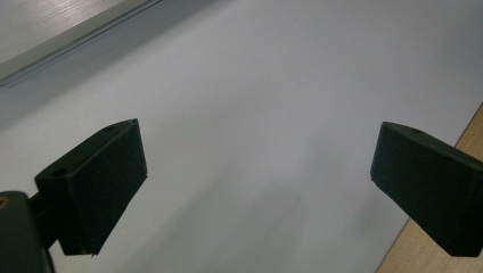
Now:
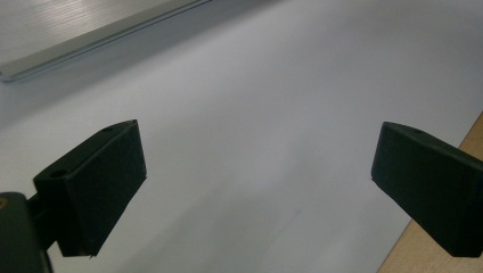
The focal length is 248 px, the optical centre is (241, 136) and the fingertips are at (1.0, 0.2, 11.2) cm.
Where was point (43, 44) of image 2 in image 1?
[27, 45]
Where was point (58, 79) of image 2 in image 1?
[47, 79]
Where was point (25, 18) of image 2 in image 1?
[8, 19]
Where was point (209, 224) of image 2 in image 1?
[209, 217]
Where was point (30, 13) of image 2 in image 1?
[12, 13]
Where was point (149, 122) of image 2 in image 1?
[143, 116]
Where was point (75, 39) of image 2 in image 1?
[59, 36]
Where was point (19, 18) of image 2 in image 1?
[2, 20]
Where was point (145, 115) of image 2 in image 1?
[139, 110]
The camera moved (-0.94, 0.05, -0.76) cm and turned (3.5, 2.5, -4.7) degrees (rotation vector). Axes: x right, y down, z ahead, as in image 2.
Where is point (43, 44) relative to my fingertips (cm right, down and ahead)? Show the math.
In image 1: (27, 45)
Lens distortion: small
Corrected for the turn = (27, 45) rotated by (-3.5, -2.5, 4.7) degrees = (20, 41)
Shift in x = 20 - 43 = -23 px
Pixels from centre = 20 - 241 = -221 px
Depth = (focal length * move right - pixels from centre * move ahead) / shift = (248 * (-0.94) - (-221) * (-0.76)) / (-23) = (-233.12 - 167.96) / (-23) = -401.08 / (-23) = 17.4 cm
Right of the camera = (x - centre x) * depth / focal length = (43 - 241) * 17.4 / 248 = -13.9 cm
Down from the camera = (y - centre y) * depth / focal length = (44 - 136) * 17.4 / 248 = -6.5 cm
From the fingertips = (right, down, depth) - fingertips = (-13.9, -6.5, 17.4) - (1.0, 0.2, 11.2) = (-14.9, -6.7, 6.2) cm
Between the fingers? no
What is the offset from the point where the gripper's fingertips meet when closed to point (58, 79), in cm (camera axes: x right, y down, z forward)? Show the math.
In image 1: (47, 79)
Lens distortion: small
Corrected for the turn = (47, 79) rotated by (-3.5, -2.5, 4.7) degrees = (37, 77)
Shift in x = 37 - 58 = -21 px
Pixels from centre = 37 - 241 = -204 px
Depth = (focal length * move right - pixels from centre * move ahead) / shift = (248 * (-0.94) - (-204) * (-0.76)) / (-21) = (-233.12 - 155.04) / (-21) = -388.16 / (-21) = 18.5 cm
Right of the camera: about -13.8 cm
Down from the camera: about -4.4 cm
From the fingertips = (right, down, depth) - fingertips = (-13.8, -4.4, 18.5) - (1.0, 0.2, 11.2) = (-14.8, -4.6, 7.3) cm
Between the fingers? no
